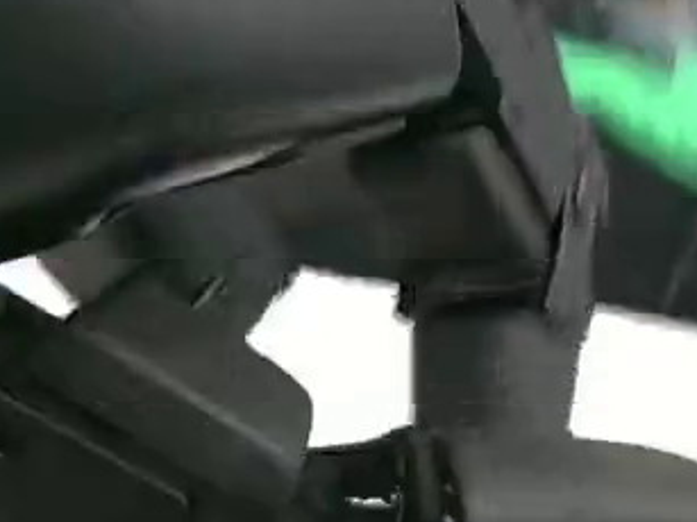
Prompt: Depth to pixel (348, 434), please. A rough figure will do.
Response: 0.33 meters.

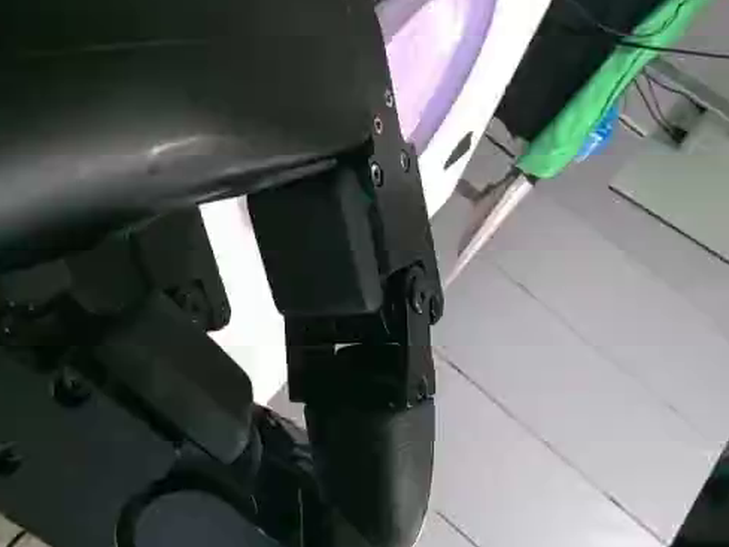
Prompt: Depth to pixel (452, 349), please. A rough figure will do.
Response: 1.84 meters.

